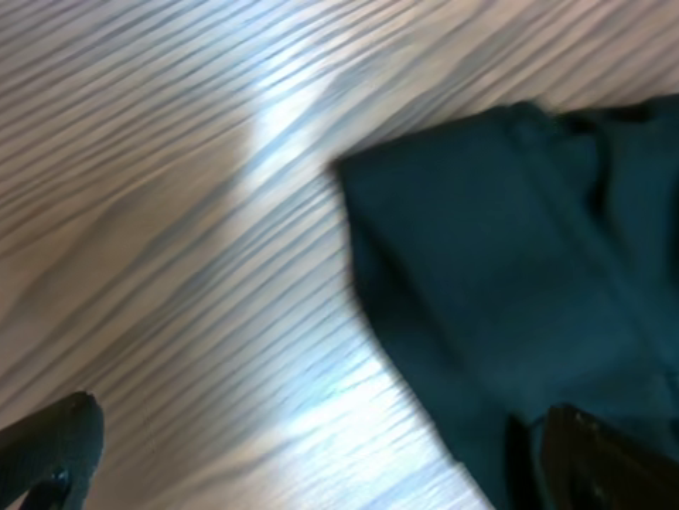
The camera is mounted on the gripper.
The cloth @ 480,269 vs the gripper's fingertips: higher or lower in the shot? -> Higher
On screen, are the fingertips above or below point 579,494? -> Above
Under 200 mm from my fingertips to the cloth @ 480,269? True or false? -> True
